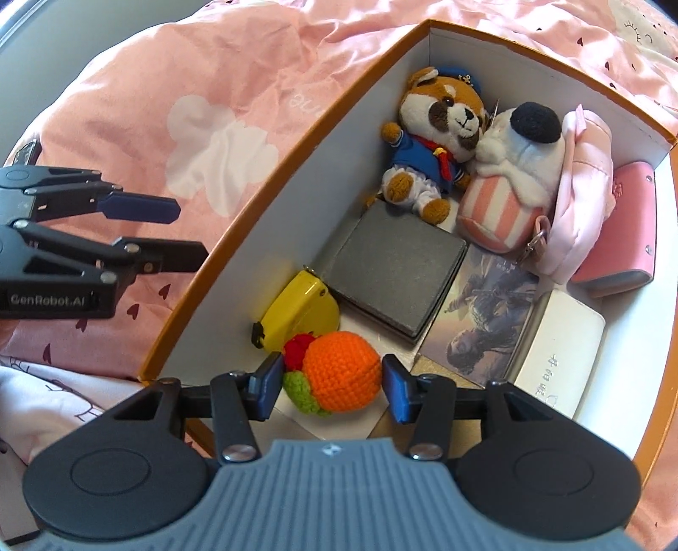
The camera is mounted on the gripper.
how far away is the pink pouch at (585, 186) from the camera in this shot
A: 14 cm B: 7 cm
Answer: A: 14 cm
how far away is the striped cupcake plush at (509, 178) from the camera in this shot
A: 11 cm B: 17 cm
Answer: B: 17 cm
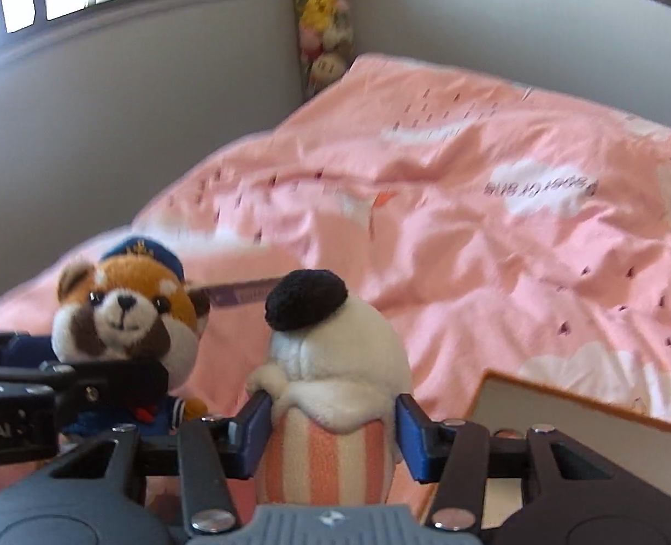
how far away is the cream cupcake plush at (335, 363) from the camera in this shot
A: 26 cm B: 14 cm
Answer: B: 14 cm
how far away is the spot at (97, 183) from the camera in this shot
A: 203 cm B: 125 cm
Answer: B: 125 cm
